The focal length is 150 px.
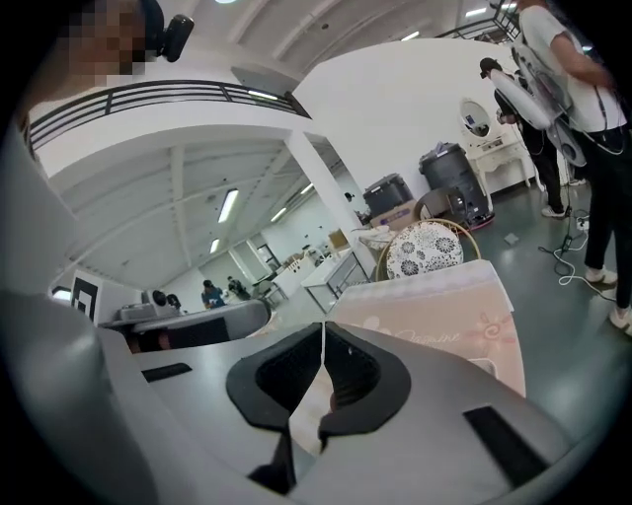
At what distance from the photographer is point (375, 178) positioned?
228.8 centimetres

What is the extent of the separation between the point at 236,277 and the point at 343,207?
478.1 centimetres

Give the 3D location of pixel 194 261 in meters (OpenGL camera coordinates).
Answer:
(-4.183, -0.373, -4.006)

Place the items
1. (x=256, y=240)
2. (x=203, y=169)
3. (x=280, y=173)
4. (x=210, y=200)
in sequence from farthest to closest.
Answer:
(x=256, y=240) > (x=280, y=173) > (x=210, y=200) > (x=203, y=169)

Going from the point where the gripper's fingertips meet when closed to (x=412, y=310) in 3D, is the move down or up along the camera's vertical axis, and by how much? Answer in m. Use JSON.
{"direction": "down", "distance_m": 0.126}

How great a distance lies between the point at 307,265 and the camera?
4.78m

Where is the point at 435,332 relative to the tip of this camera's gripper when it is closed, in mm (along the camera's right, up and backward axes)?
(283, -146, -172)

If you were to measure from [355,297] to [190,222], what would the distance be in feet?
11.22

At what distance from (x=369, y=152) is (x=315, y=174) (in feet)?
3.53

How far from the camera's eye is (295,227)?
5062mm

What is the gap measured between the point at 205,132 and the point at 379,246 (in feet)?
6.36

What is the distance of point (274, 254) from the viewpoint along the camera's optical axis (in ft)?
15.38

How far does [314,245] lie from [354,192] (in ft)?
7.40

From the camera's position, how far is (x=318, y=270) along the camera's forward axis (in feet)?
6.14

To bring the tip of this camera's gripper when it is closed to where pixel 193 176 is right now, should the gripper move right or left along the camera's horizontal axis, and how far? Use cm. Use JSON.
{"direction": "left", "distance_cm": 176.4}

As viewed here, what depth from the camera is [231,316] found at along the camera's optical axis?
8.3 cm

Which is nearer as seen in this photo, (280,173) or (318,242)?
(280,173)

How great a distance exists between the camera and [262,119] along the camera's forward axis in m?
1.35

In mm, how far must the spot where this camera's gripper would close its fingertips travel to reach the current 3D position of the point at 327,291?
1523

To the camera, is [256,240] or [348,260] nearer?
[348,260]

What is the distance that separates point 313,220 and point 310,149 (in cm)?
338.3

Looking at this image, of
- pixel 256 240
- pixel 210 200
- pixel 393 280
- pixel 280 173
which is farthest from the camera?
pixel 256 240

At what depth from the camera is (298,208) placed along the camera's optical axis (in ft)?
16.82

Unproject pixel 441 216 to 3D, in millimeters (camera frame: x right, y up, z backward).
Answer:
(1298, 368, -1329)

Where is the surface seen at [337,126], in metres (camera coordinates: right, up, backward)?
(0.276, 2.181, -2.165)

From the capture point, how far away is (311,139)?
218.0 cm

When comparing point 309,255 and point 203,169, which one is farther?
point 309,255
